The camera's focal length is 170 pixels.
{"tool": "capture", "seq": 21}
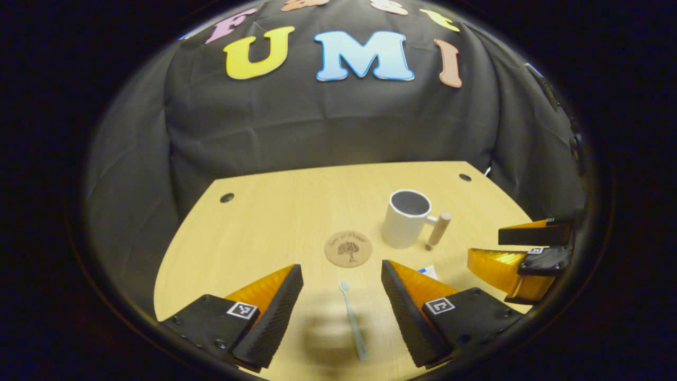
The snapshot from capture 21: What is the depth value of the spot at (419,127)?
67.2 cm
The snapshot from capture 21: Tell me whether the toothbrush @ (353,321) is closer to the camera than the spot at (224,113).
Yes
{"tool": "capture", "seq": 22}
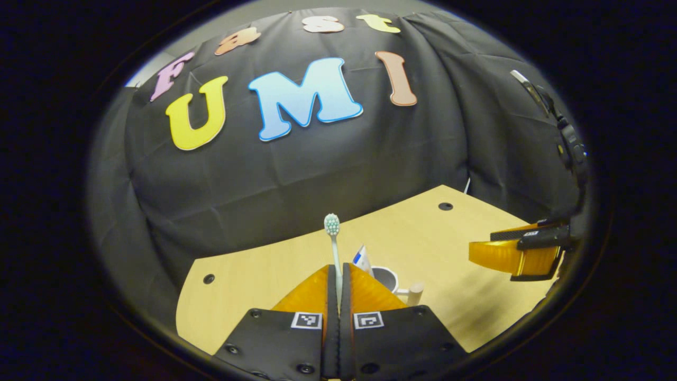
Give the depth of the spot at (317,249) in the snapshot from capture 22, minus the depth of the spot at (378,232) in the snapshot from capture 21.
12.8 cm
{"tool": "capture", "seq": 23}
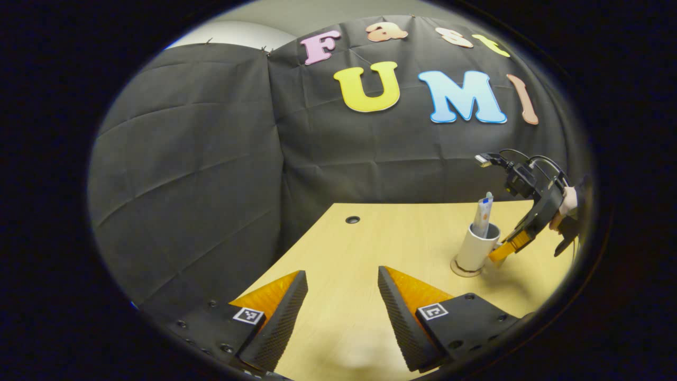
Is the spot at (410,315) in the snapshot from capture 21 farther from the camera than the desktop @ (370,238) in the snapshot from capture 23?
No
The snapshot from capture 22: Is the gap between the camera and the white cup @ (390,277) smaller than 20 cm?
No
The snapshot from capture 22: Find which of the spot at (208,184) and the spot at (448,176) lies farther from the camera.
The spot at (448,176)
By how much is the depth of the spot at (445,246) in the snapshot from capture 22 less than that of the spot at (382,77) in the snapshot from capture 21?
15.3 cm
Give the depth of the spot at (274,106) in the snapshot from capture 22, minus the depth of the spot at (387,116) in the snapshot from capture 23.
-19.1 cm
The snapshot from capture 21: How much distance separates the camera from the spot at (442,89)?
55.8 cm
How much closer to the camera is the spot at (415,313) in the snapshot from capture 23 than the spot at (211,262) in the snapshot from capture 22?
41.8 cm
